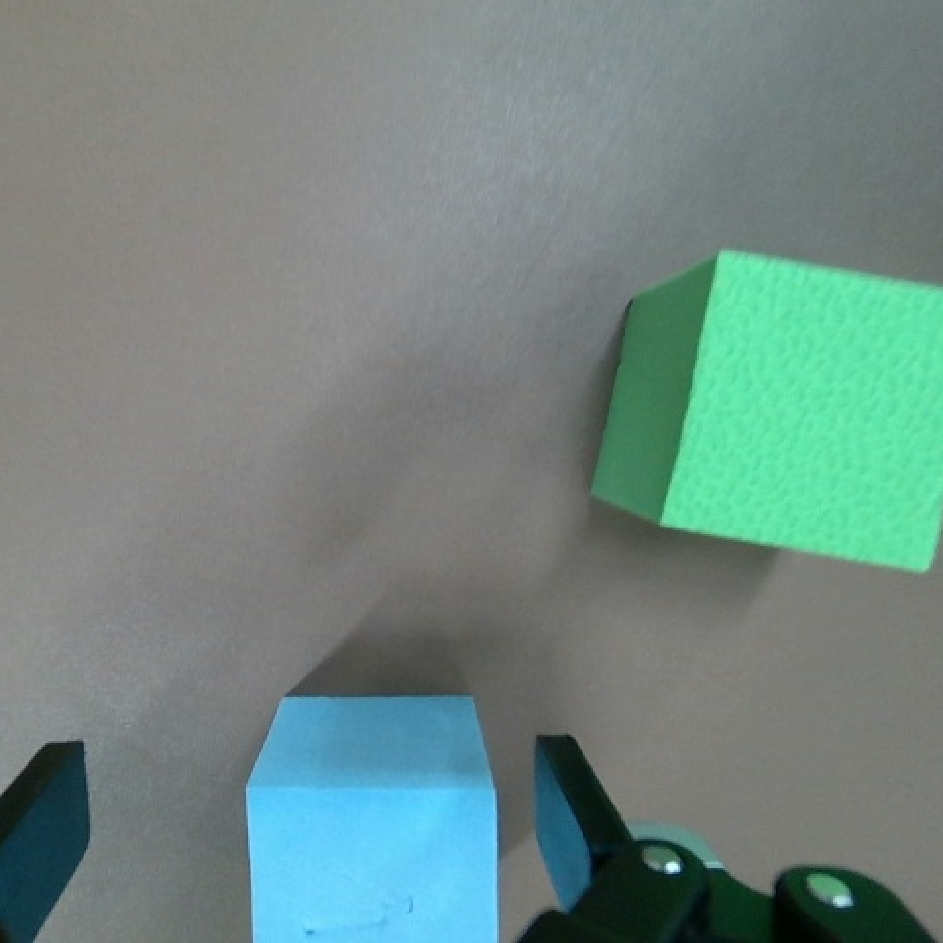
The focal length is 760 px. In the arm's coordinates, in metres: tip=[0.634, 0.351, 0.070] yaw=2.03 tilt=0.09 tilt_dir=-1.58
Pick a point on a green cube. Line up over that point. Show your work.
Green cube: at (790, 405)
Going straight down, the gripper lands at: (343, 651)
Error right in the image: about 0.104 m
Error up in the image: about 0.072 m
Image right, in the arm's axes = (cos(yaw), sin(yaw)) = (cos(2.03), sin(2.03)) = (-0.443, 0.896)
Image up, in the arm's axes = (-sin(yaw), cos(yaw)) = (-0.896, -0.443)
Move = error right * image right + error up * image up = 0.104 * (-0.443, 0.896) + 0.072 * (-0.896, -0.443) = (-0.111, 0.061) m
New position = tip + move = (0.634, 0.351) + (-0.111, 0.061) = (0.523, 0.412) m
Distance to move = sqrt((-0.111)^2 + 0.061^2) = 0.127 m
Lined up to begin with (within 0.02 m)? 0.127 >= 0.02, so no
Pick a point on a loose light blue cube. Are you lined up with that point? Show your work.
Loose light blue cube: at (366, 818)
Going straight down, the gripper lands at: (343, 651)
Error right in the image: about 0.011 m
Error up in the image: about -0.021 m
Image right, in the arm's axes = (cos(yaw), sin(yaw)) = (cos(2.03), sin(2.03)) = (-0.443, 0.896)
Image up, in the arm's axes = (-sin(yaw), cos(yaw)) = (-0.896, -0.443)
Move = error right * image right + error up * image up = 0.011 * (-0.443, 0.896) + (-0.021) * (-0.896, -0.443) = (0.014, 0.019) m
New position = tip + move = (0.634, 0.351) + (0.014, 0.019) = (0.648, 0.370) m
Distance to move = sqrt(0.014^2 + 0.019^2) = 0.024 m
Lined up (within 0.02 m)? 0.024 >= 0.02, so no
